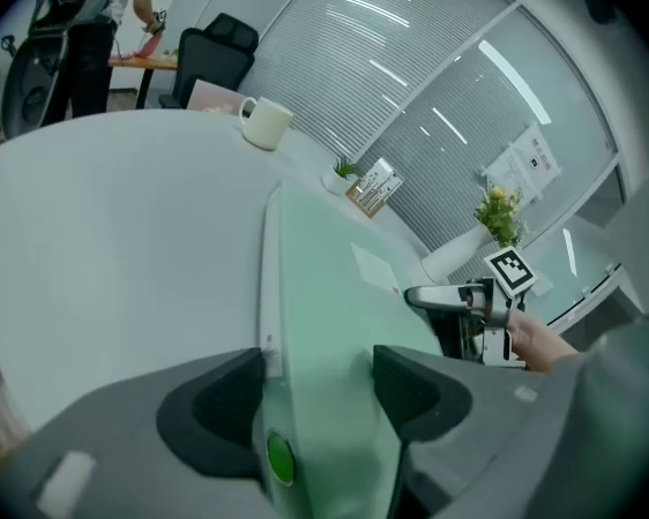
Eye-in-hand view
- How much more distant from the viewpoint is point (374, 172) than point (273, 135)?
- 5.0 in
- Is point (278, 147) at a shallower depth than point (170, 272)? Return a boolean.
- False
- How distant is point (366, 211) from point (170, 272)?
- 18.2 in
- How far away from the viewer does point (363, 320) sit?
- 4.4 in
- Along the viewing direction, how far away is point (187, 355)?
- 3.3 in
